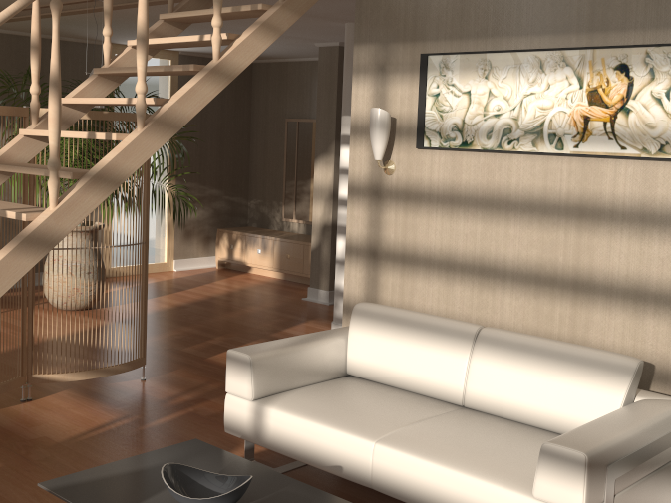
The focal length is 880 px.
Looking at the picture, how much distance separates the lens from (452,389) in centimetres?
393

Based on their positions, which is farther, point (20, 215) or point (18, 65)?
point (18, 65)

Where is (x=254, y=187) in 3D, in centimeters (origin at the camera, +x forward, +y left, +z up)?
(1040, 95, 75)

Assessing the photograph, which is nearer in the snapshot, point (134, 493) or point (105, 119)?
point (134, 493)

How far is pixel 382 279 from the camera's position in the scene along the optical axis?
481 cm

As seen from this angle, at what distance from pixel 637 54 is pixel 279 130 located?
21.7 ft

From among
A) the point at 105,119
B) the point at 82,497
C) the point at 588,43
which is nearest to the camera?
the point at 82,497

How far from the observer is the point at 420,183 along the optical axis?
15.1 feet

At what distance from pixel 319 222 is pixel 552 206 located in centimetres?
431

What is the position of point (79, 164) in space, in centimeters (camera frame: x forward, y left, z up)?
(737, 214, 73)

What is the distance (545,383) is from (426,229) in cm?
122

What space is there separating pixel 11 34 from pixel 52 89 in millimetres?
5056

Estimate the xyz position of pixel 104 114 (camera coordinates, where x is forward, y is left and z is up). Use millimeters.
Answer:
(4983, 1310, 780)

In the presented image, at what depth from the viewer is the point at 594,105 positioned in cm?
389

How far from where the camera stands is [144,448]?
4.35 meters

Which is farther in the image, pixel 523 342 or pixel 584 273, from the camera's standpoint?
pixel 584 273

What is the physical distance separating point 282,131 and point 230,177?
32.6 inches

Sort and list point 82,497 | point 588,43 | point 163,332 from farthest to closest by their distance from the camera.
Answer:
point 163,332, point 588,43, point 82,497

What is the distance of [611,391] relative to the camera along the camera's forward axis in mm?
3449

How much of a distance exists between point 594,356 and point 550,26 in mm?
1532

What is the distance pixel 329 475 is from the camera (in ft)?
13.5

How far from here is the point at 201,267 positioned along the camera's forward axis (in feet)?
32.9

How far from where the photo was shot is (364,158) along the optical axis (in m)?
4.84
